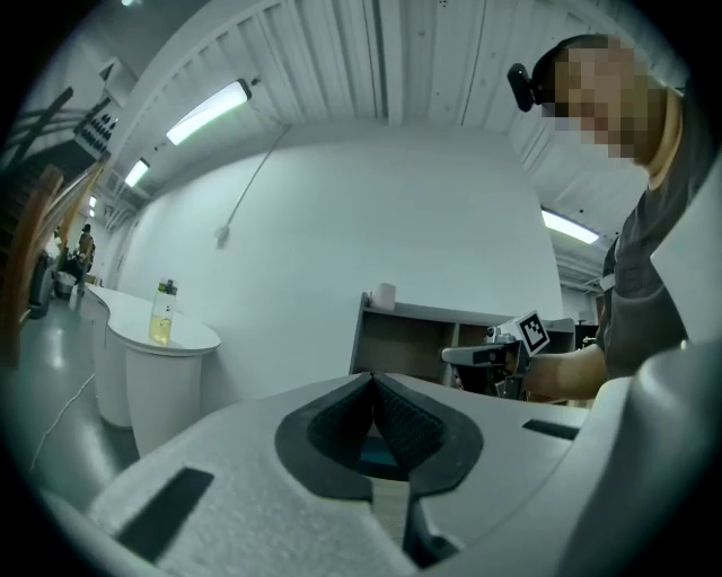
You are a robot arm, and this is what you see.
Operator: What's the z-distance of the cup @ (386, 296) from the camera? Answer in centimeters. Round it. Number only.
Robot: 56
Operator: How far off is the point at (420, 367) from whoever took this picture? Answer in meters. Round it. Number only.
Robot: 0.58
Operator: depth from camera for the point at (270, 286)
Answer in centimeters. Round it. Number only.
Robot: 77
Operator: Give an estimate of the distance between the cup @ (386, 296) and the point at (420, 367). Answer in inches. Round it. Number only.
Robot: 12
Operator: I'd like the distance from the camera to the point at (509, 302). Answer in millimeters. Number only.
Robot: 605
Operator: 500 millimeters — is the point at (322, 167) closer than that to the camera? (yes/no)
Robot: no
